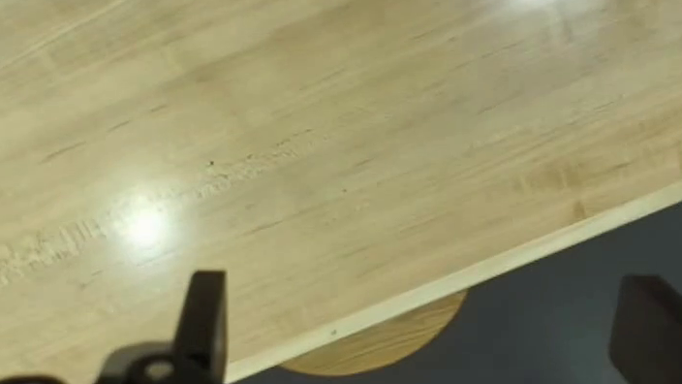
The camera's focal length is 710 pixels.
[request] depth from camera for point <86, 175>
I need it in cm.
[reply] about 41.1 cm
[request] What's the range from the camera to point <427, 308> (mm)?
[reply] about 960 mm
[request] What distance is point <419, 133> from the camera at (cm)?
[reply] about 45.7 cm
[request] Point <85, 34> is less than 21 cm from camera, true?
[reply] no
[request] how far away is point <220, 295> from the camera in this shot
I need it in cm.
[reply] about 14.1 cm
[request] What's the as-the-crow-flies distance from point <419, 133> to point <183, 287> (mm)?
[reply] about 183 mm
